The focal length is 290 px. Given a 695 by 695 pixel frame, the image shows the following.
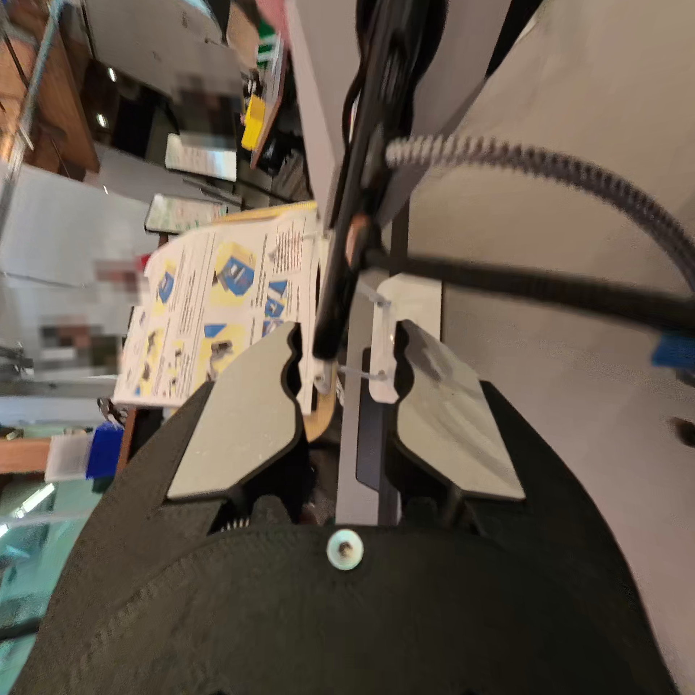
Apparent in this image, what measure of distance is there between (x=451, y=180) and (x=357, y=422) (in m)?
0.448

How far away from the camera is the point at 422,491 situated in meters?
0.068

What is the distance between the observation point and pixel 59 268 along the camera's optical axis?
3.499 m

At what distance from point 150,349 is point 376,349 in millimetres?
377

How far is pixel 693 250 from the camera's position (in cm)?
6.6

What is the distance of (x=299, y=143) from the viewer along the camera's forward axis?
2316mm

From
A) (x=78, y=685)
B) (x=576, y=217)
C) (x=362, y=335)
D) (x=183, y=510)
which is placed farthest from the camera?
(x=362, y=335)

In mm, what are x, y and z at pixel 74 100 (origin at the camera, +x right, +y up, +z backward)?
(-4207, 3816, -4497)

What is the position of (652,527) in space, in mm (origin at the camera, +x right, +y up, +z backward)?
(232, -137, -222)

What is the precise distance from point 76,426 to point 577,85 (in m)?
4.286

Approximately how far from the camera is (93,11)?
468.3 centimetres

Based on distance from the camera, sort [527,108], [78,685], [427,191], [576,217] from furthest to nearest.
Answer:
1. [427,191]
2. [527,108]
3. [576,217]
4. [78,685]

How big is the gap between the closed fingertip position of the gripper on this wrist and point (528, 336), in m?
0.265

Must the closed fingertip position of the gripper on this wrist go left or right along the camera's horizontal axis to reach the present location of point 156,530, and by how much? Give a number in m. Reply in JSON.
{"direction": "left", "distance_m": 0.037}

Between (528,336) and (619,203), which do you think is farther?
(528,336)

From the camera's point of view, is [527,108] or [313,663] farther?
[527,108]

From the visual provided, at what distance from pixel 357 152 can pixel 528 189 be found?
1.158 feet

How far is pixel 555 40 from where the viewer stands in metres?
0.337

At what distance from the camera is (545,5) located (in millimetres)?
353

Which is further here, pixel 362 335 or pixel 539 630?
pixel 362 335

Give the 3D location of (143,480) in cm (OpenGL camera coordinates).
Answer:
(-4.4, -2.9, -6.3)

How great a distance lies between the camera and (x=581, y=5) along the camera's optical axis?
0.317m

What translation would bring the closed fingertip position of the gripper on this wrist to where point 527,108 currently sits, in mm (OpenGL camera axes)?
(219, 281, -212)

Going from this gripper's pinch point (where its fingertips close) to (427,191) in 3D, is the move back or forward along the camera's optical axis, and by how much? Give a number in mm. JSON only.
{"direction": "forward", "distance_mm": 349}

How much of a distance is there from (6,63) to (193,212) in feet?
14.739

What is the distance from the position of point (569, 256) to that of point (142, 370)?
595 millimetres

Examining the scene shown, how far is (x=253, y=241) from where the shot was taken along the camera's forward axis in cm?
43.5
